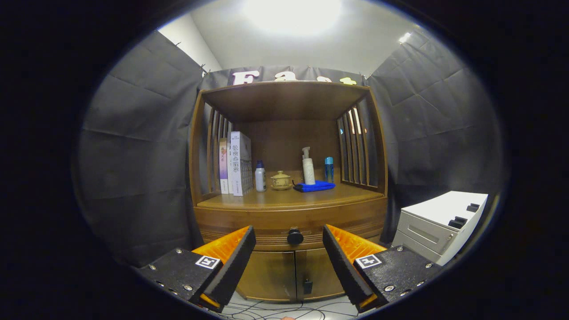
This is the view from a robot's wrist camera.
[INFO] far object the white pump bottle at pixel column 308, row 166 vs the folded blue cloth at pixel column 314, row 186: the white pump bottle
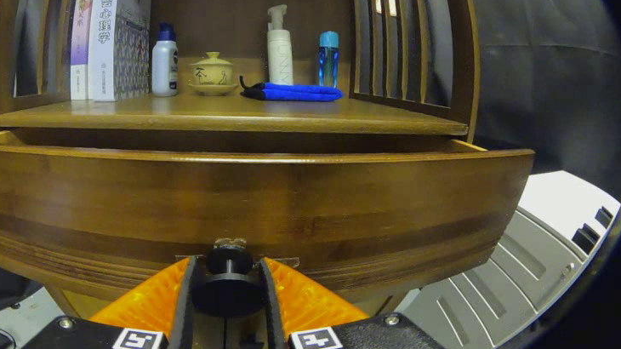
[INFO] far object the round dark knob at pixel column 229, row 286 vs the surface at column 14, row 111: the surface at column 14, row 111
